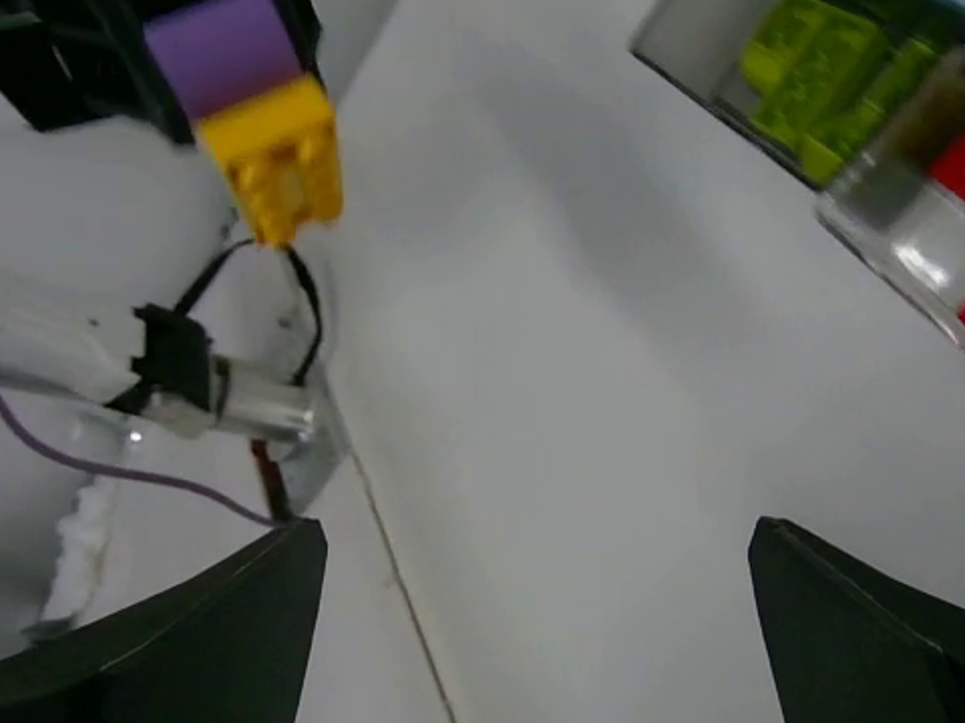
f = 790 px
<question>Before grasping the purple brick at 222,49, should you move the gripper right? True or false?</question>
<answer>False</answer>
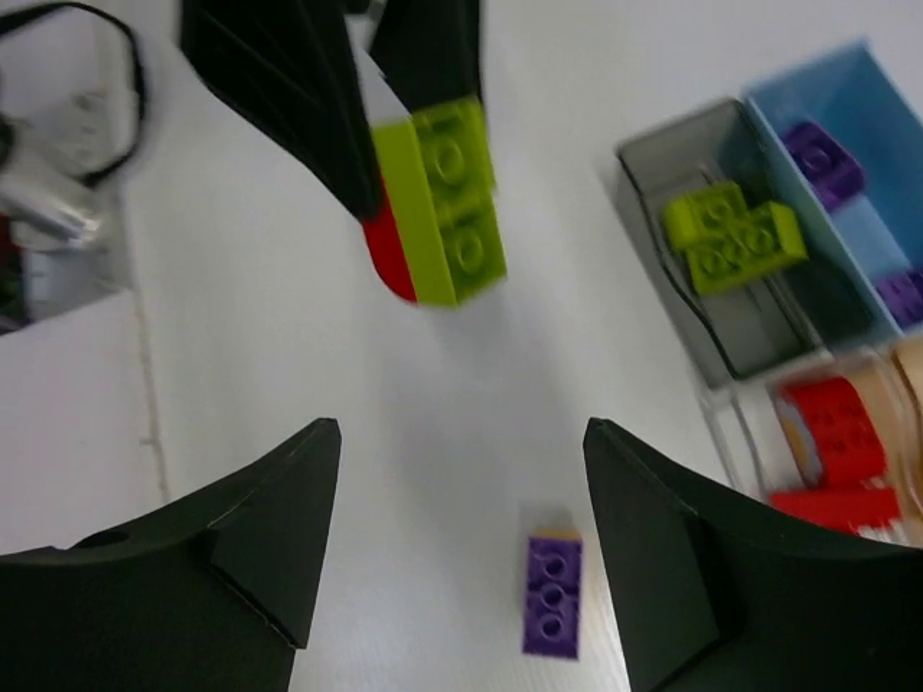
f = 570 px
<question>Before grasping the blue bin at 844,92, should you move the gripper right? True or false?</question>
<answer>True</answer>
